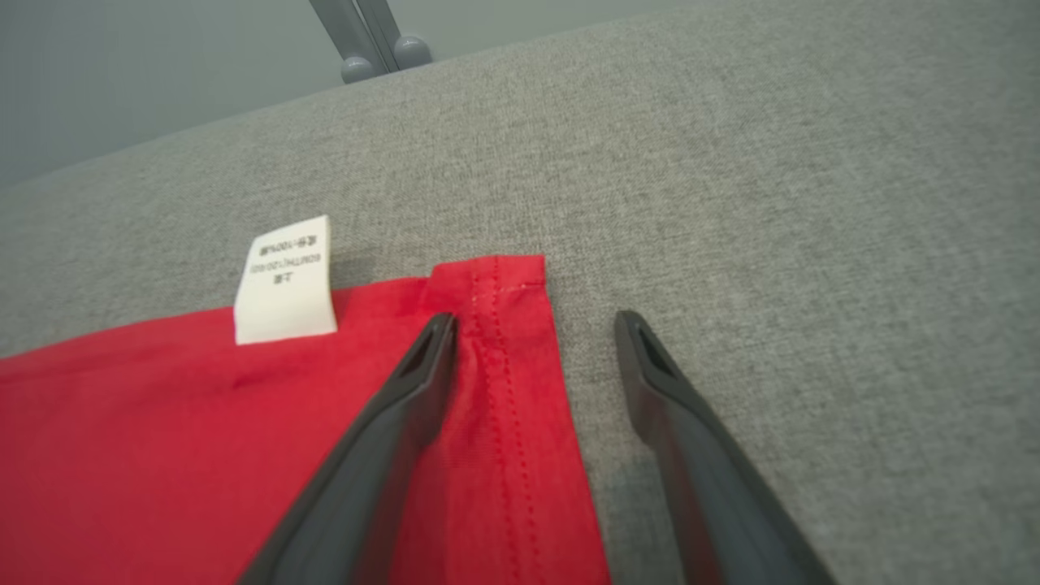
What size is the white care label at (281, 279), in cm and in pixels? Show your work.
Physical size: about 3.1 cm
Endpoints: (278, 229), (286, 338)
Apparent size = sqrt((286 - 278)^2 + (338 - 229)^2) = 109 px
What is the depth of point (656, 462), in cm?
8.2
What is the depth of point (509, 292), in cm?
10.2
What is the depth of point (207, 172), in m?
0.16
